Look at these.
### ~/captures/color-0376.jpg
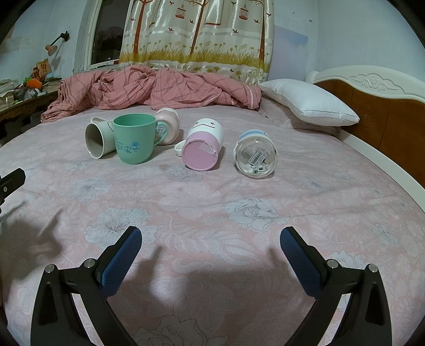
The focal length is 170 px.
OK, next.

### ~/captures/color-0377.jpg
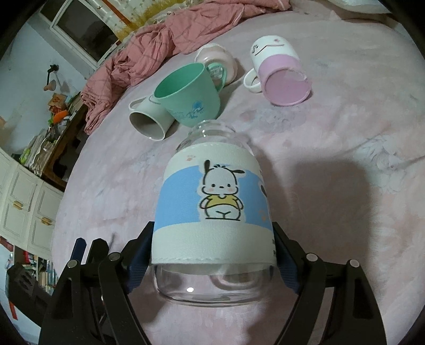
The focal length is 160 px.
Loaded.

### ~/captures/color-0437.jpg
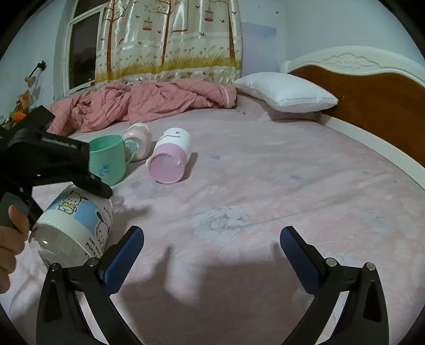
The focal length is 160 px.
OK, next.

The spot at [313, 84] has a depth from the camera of 62.3cm.
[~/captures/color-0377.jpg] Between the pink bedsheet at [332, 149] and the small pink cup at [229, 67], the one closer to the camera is the pink bedsheet.
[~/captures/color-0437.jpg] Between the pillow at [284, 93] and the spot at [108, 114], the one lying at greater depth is the spot at [108, 114].
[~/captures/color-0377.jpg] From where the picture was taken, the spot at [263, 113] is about 19.5cm away.
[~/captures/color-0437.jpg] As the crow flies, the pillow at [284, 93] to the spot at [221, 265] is 70.5cm.
